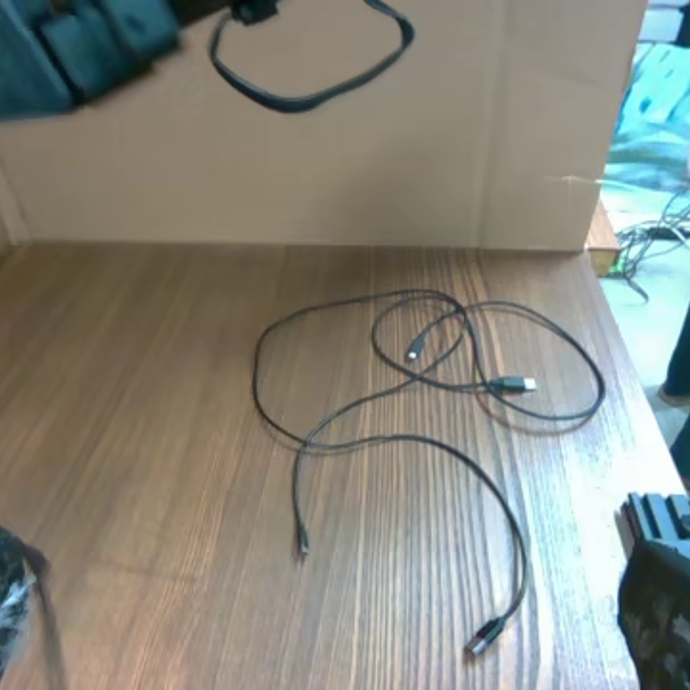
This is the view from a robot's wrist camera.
tool tip to the small plug at [493, 625] along axis: 248 mm.
the small plug at [493, 625] left/right of gripper: Right.
Camera frame vertical offset sign from the gripper's centerline for the small plug at [493, 625]: Down.
